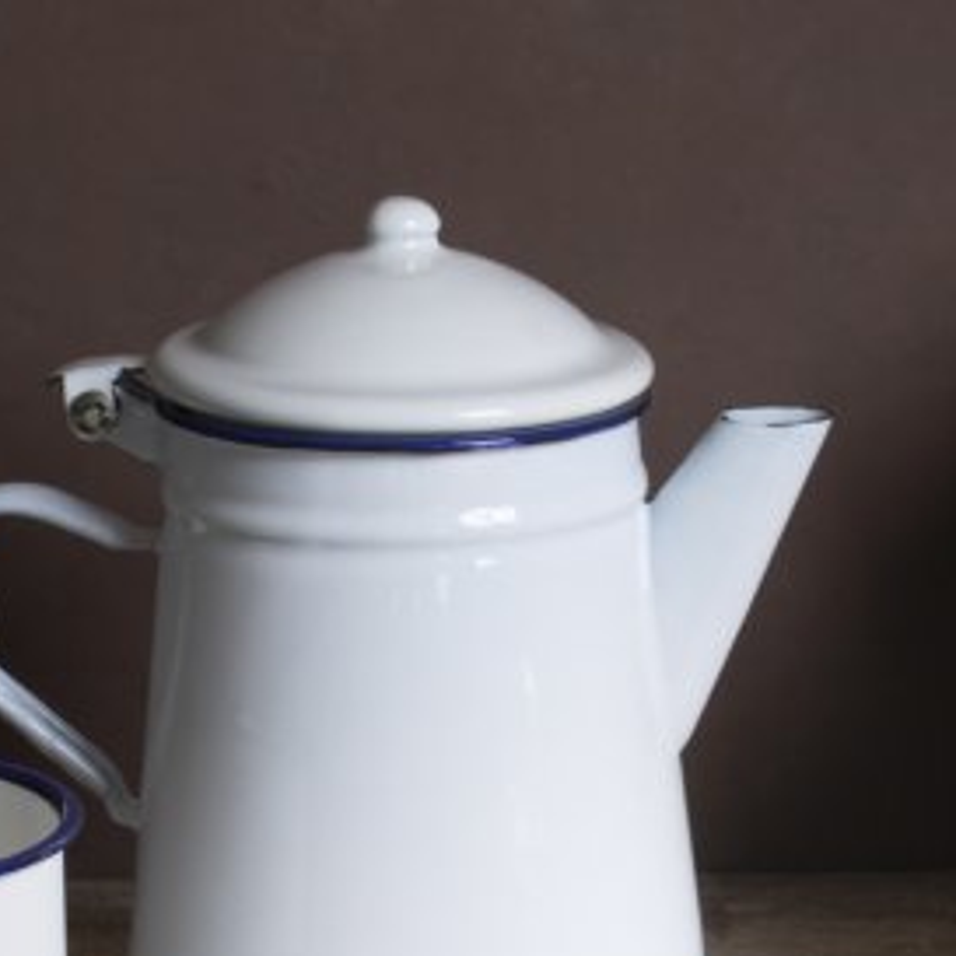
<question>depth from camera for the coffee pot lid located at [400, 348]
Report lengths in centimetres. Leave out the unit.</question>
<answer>112.6</answer>
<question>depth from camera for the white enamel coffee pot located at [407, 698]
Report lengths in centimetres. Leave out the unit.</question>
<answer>113.8</answer>
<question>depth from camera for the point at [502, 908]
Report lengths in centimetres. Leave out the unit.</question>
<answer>114.8</answer>
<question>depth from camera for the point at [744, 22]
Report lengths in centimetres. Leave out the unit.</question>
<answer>132.7</answer>
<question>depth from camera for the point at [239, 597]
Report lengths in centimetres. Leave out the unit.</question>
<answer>114.6</answer>
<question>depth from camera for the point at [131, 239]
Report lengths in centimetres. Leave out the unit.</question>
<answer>133.5</answer>
